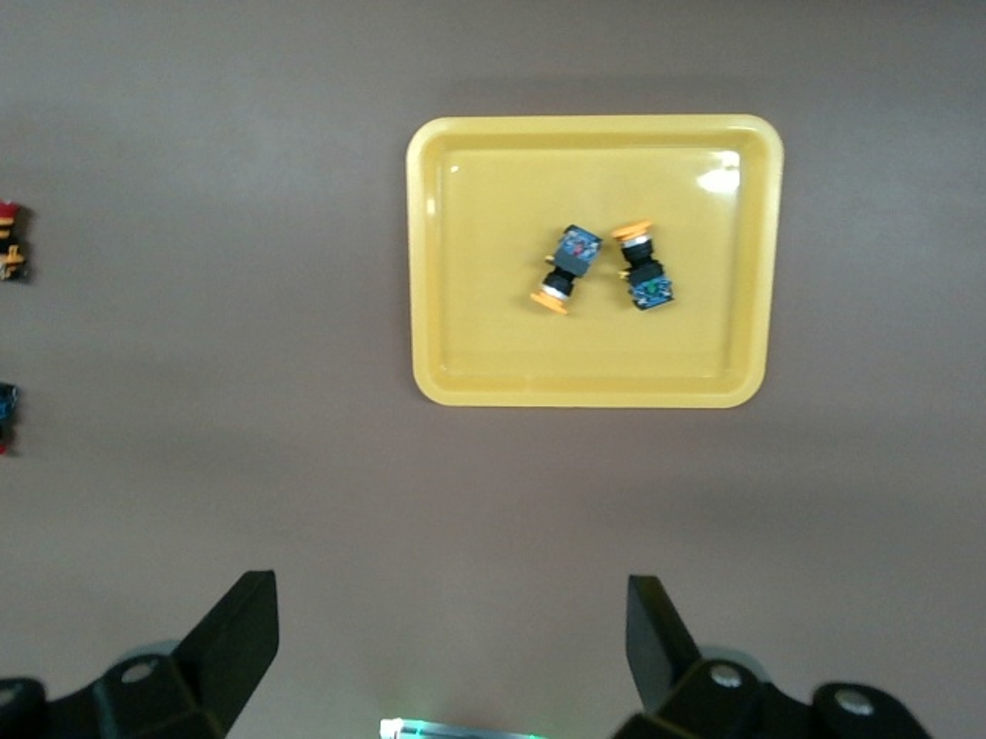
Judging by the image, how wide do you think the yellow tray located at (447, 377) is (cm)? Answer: about 34cm
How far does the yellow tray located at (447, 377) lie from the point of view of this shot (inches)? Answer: about 23in
